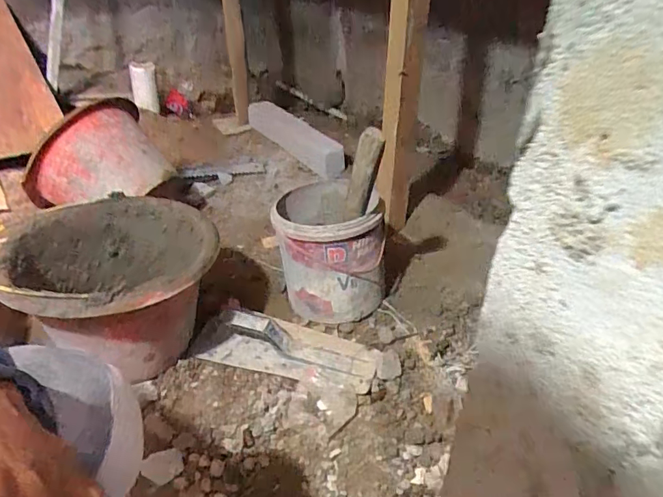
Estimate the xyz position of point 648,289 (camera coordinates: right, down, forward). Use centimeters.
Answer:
(7.9, 1.0, 12.3)

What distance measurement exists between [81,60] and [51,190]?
5.748 ft

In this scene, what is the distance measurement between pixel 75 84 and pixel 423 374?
1848mm

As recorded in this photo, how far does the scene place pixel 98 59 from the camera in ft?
7.868

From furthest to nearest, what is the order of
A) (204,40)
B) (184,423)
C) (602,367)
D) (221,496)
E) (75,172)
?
(204,40), (75,172), (184,423), (221,496), (602,367)

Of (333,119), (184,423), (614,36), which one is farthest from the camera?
(333,119)

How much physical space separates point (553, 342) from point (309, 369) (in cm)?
61.4

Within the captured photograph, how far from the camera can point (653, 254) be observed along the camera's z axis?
11.9 centimetres

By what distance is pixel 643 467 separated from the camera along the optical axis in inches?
5.43

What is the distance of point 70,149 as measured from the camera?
3.229 ft

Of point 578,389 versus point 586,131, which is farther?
point 578,389

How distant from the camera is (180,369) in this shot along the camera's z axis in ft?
2.495

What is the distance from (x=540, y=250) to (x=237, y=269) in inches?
35.68

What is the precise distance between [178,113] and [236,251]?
135.6 cm

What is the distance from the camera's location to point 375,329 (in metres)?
0.827

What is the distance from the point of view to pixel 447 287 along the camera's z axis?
89.1cm

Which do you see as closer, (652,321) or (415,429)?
(652,321)

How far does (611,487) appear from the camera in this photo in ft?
0.491

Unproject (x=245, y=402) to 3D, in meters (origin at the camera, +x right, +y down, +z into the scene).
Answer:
(-0.124, 0.222, 0.703)

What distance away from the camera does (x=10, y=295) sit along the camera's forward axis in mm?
600

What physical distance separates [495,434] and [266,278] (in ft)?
2.754

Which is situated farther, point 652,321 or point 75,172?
point 75,172

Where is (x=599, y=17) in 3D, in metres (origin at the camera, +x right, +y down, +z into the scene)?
(0.061, -0.053, 0.112)
